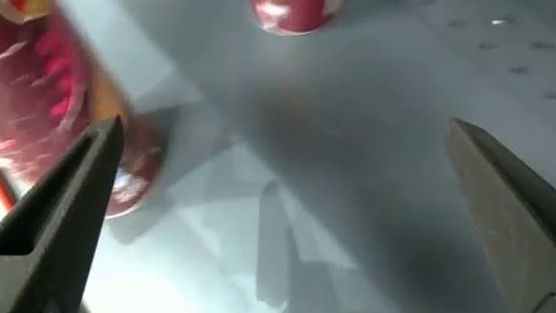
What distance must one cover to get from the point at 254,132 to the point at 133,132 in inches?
3.27

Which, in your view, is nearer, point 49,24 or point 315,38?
point 49,24

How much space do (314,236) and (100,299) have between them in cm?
12.9

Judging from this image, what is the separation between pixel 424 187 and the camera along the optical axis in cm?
26.2

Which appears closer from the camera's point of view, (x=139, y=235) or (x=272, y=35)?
(x=139, y=235)

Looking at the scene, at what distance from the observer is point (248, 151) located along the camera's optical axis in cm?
27.2

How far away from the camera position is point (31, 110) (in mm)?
154

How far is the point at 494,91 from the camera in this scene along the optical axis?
0.286 meters

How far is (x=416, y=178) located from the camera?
26.4 cm

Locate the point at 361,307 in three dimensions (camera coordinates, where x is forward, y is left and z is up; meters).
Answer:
(0.235, -0.046, -0.083)

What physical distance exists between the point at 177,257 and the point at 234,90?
0.389 ft

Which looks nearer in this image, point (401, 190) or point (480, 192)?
point (480, 192)

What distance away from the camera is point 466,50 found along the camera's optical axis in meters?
0.289

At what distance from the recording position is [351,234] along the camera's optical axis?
25.1cm

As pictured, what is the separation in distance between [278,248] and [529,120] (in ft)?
0.606

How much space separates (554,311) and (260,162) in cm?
20.0

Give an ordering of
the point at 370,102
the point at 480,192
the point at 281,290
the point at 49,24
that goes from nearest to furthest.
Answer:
1. the point at 480,192
2. the point at 49,24
3. the point at 281,290
4. the point at 370,102

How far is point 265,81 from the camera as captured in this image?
0.960 ft

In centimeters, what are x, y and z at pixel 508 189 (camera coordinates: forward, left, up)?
(9.4, -5.1, -0.7)

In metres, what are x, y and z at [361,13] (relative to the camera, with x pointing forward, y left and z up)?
(0.312, -0.062, 0.107)

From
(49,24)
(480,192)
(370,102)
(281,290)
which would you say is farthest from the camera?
(370,102)

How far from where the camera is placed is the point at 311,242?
0.249 meters

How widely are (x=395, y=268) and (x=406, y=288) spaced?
0.011 meters
